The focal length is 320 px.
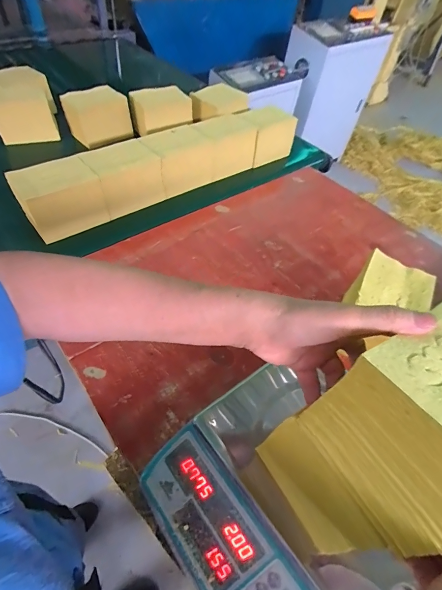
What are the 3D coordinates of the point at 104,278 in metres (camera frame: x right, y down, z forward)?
(-0.098, -0.013, 0.263)

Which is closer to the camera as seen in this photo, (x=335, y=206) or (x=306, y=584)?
(x=306, y=584)

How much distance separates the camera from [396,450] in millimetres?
220

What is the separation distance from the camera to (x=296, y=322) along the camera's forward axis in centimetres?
25.5

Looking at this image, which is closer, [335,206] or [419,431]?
[419,431]

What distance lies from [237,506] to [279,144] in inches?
36.98

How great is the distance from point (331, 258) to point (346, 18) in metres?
2.231

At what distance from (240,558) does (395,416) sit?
0.275 m

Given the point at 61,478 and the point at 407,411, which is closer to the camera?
the point at 407,411

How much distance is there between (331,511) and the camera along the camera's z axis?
1.004ft

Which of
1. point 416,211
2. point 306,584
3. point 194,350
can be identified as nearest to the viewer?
point 306,584

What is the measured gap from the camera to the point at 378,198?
239.9 centimetres

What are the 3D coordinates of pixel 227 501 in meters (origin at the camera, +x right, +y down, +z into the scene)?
(0.006, 0.245, 0.374)

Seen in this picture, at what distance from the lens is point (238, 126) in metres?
0.918

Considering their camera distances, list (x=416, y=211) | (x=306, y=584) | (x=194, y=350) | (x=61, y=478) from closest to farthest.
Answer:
(x=306, y=584) → (x=194, y=350) → (x=61, y=478) → (x=416, y=211)

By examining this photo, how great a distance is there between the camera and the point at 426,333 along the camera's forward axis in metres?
0.239

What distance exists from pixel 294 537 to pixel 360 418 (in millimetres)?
279

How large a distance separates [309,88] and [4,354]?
233.3 cm

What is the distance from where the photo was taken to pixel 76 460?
46.83 inches

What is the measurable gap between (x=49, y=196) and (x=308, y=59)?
2.037 metres

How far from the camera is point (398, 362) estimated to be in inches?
8.55

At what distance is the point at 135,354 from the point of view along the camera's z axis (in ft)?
1.851

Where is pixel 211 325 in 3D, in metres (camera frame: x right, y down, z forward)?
(-0.009, 0.026, 0.269)
